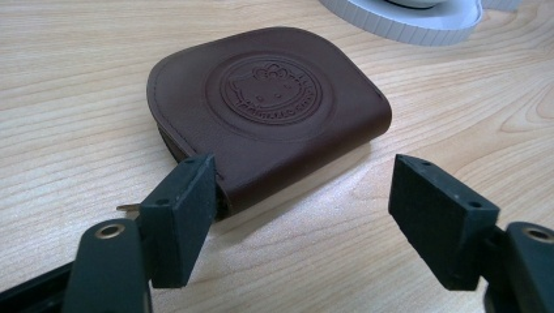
(1) Which object, the brown pouch at (268, 111) or the spot at pixel (471, 22), has more distance to the camera?
Solution: The spot at pixel (471, 22)
(2) Which object, the spot at pixel (123, 187) or the spot at pixel (507, 178), has more distance to the camera?
Solution: The spot at pixel (507, 178)
(3) Which object, the spot at pixel (437, 221) or the spot at pixel (352, 99), has more distance to the camera?
Solution: The spot at pixel (352, 99)
(4) Which object, the spot at pixel (427, 78) or the spot at pixel (371, 154), has more distance to the camera?
Solution: The spot at pixel (427, 78)
(5) How far would I have to move to get from the brown pouch at (268, 111) to the spot at pixel (507, 178) in a straight line? Give it in mm. Roughly is fine.
Solution: Roughly 148 millimeters
(6) How much distance lies between the spot at pixel (427, 78) and the spot at pixel (471, 22), point to point? Give it in mm. Roughly is fine.
Solution: Roughly 96 millimeters
